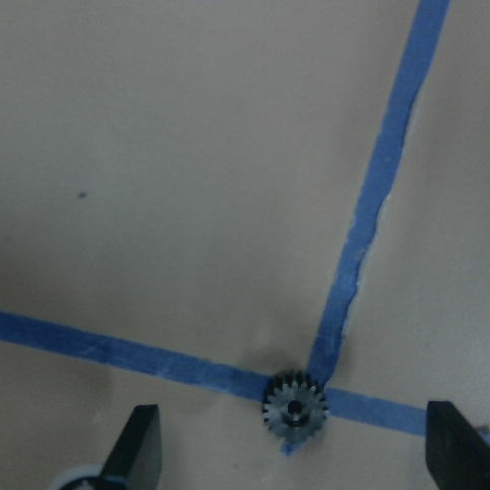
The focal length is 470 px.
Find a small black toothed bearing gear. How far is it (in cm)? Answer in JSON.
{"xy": [295, 410], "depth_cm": 16.2}
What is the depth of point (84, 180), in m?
0.154
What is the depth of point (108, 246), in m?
0.157
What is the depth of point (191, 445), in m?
0.167
